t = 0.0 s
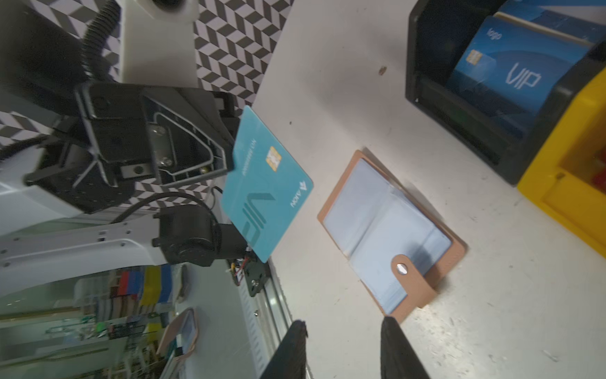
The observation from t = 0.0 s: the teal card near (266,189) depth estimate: 15 cm.
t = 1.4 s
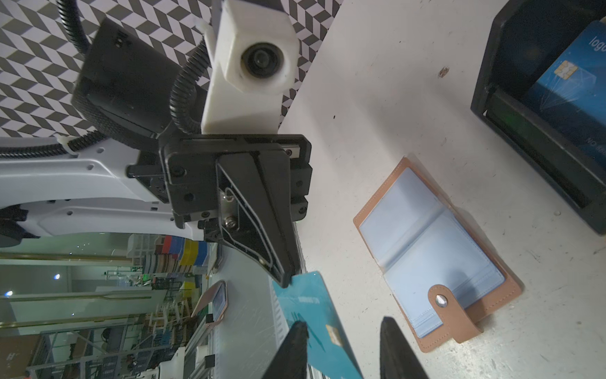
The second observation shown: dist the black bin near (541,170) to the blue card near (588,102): 5 cm.
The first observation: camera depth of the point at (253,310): 41 cm.
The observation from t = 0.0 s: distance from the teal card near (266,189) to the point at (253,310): 33 cm.
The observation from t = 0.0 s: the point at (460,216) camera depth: 18 cm.
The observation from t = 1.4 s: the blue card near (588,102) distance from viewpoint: 13 cm.
